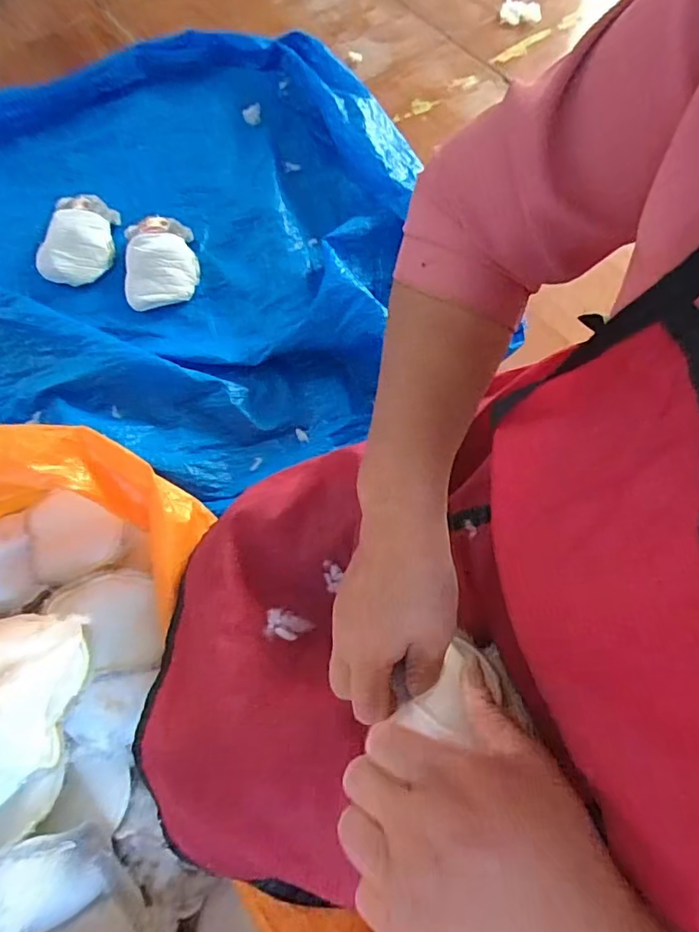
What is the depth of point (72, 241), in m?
0.945
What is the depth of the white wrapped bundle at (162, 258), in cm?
97.0
